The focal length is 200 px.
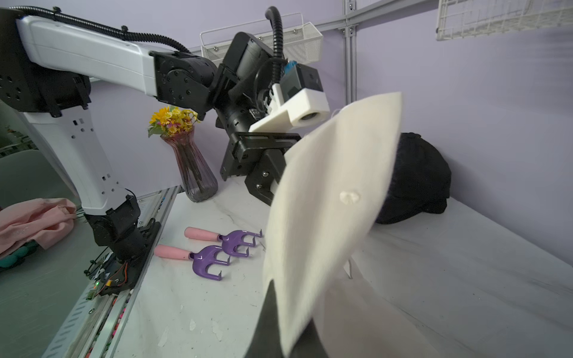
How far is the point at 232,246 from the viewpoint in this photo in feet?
1.492

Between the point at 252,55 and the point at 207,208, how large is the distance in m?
0.481

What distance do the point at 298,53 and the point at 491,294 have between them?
0.610 metres

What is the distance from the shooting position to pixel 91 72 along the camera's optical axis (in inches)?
10.97

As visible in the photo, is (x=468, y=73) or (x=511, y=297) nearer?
(x=511, y=297)

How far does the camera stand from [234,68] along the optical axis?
25.7 centimetres

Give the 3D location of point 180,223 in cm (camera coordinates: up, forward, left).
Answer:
(-13.1, 58.4, 29.9)

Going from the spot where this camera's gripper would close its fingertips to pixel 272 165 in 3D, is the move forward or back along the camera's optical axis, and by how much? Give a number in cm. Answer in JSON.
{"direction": "forward", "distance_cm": 12.3}

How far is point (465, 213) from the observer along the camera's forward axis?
0.414 m

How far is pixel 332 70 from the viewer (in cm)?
74.3

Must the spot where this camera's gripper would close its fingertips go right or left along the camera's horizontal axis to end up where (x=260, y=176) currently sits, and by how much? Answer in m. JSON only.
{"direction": "left", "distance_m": 0.028}

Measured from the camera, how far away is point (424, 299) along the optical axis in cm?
30.0

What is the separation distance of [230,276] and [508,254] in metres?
0.489

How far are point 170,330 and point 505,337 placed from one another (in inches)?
18.77

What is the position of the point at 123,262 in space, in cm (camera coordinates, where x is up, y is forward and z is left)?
(-19.3, 47.6, 37.8)

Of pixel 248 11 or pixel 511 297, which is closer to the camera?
pixel 511 297

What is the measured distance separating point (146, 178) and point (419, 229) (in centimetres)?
87.6

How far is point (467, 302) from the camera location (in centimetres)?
28.8

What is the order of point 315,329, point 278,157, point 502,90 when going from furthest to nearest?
1. point 502,90
2. point 278,157
3. point 315,329

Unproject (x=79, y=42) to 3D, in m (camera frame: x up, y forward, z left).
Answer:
(0.161, 0.262, 0.266)

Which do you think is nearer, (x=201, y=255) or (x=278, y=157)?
(x=278, y=157)

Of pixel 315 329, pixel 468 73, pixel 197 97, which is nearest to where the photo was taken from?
pixel 315 329

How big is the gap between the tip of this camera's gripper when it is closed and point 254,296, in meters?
0.308

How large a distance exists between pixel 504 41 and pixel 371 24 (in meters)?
0.363

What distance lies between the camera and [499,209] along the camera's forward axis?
0.398 metres

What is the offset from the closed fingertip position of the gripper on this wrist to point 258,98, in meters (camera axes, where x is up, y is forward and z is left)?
(0.140, 0.158, 0.032)

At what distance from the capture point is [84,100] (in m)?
0.345
